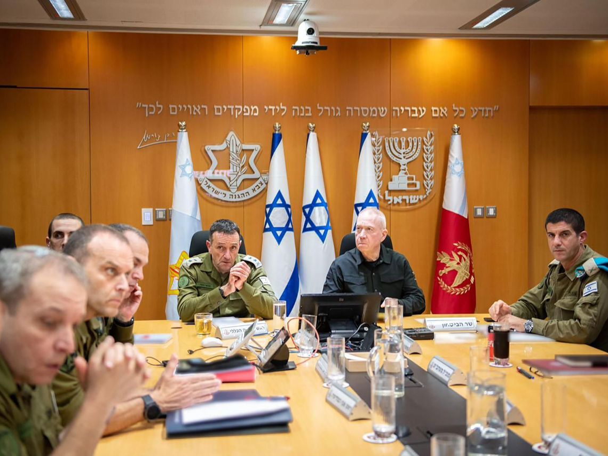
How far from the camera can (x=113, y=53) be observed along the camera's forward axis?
558cm

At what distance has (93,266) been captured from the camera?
7.01 feet

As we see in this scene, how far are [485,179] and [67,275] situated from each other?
528 cm

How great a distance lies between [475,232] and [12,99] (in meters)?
4.49

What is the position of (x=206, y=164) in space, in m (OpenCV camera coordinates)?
(-0.90, -0.59, 5.75)

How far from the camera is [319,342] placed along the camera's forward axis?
288cm

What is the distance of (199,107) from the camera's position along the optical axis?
573 centimetres

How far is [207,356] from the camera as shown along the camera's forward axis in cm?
275

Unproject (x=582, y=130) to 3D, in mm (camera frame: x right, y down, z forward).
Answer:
(2840, -995, 6434)

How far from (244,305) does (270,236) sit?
1809 mm

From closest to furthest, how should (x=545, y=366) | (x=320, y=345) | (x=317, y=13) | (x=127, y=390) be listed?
(x=127, y=390) → (x=545, y=366) → (x=320, y=345) → (x=317, y=13)

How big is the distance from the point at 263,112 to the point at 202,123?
58cm

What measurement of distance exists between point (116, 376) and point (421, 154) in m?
4.90

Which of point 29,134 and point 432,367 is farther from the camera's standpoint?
point 29,134

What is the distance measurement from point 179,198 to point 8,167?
156 cm

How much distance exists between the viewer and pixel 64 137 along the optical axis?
5.54 metres

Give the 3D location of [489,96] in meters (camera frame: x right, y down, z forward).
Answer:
(1.82, -1.29, 6.16)

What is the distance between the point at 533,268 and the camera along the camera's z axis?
6.42m

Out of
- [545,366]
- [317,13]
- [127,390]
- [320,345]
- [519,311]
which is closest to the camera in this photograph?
[127,390]

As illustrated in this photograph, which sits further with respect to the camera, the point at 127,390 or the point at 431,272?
the point at 431,272

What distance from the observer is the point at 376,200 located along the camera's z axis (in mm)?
5751

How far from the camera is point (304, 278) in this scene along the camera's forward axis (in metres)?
5.76
